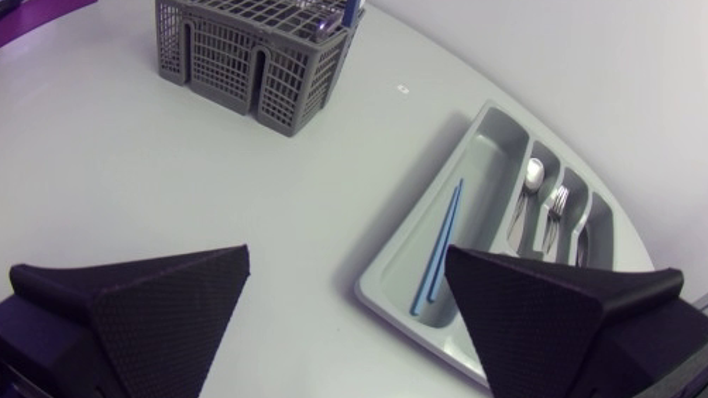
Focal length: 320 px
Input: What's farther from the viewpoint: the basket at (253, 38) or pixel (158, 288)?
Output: basket at (253, 38)
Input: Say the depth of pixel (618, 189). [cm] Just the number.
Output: 55.9
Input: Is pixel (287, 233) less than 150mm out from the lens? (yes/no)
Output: no
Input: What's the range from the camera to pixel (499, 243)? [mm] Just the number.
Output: 289
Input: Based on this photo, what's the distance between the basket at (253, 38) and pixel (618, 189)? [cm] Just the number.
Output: 78.2
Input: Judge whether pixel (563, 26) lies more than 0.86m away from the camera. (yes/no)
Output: no
